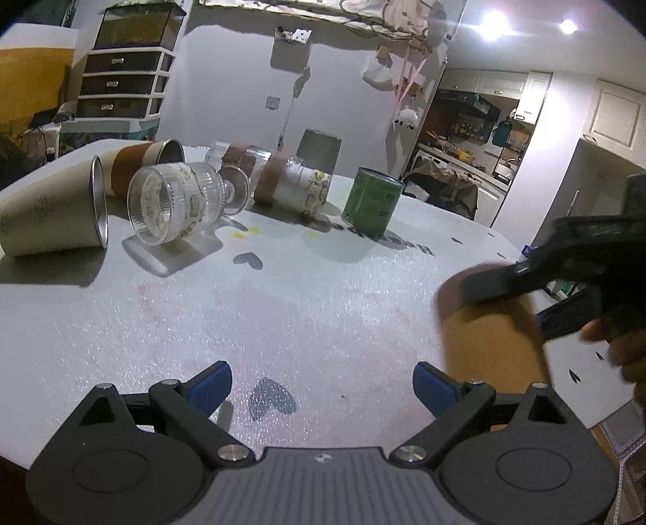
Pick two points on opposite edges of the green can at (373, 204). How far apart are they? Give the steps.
True span ≈ 7.1 cm
Edge pixels: (349, 194), (393, 212)
Apparent span = sqrt((393 - 349)^2 + (212 - 194)^2) = 48 px
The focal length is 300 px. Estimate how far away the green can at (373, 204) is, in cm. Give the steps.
Distance from the camera = focal length * true span / apparent span = 300 * 7.1 / 48 = 44.4 cm
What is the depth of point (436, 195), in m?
1.38
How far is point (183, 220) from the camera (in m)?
0.23
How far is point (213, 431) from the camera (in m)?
0.07
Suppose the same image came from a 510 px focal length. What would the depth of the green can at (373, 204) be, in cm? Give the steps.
Distance from the camera = focal length * true span / apparent span = 510 * 7.1 / 48 = 75.4 cm
